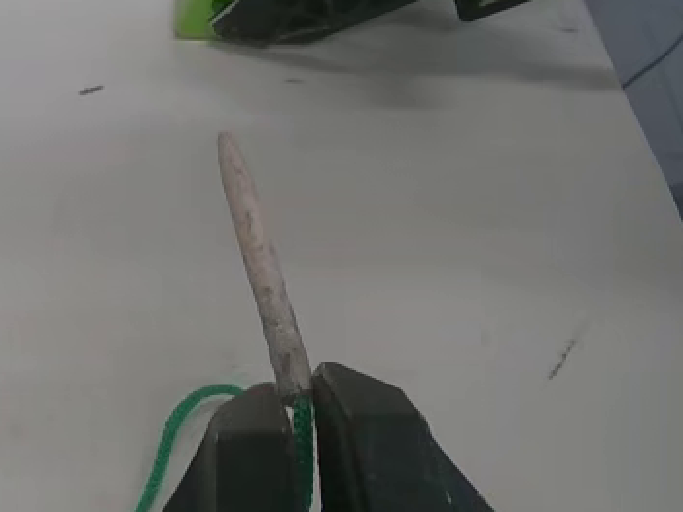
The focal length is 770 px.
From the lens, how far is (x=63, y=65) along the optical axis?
235mm

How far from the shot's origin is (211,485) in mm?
70

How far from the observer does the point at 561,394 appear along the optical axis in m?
0.18

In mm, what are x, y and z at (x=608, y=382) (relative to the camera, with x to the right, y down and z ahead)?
(62, 30, 188)

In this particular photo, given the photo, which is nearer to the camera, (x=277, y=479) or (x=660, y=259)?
(x=277, y=479)

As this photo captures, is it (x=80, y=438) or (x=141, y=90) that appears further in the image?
(x=141, y=90)

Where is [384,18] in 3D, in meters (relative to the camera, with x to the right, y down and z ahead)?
(0.013, -0.078, 0.266)

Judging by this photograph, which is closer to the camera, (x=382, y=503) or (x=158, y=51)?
(x=382, y=503)

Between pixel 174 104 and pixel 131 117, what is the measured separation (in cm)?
1.4

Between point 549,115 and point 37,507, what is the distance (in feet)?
0.60

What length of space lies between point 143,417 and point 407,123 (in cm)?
12.0

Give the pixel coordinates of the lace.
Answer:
[261,285]

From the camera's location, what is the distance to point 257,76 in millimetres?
240

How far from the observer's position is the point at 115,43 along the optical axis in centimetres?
24.3

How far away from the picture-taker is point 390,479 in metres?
0.07

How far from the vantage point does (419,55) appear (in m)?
0.26

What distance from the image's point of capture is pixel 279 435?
77 mm

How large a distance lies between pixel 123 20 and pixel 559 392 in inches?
6.94
